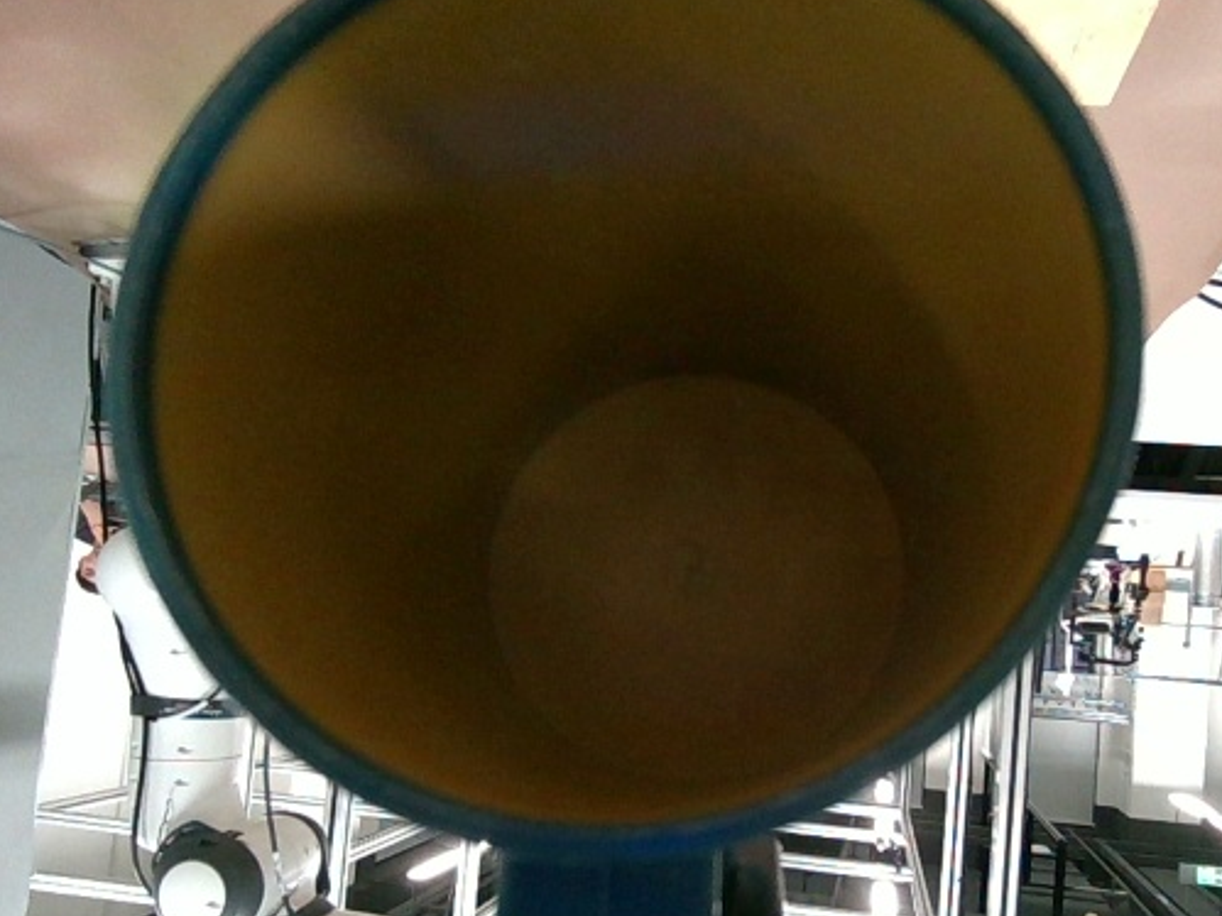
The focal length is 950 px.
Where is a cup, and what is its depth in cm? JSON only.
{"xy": [615, 407], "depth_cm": 15.2}
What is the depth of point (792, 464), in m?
0.15
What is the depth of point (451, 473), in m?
0.13
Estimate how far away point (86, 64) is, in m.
0.65
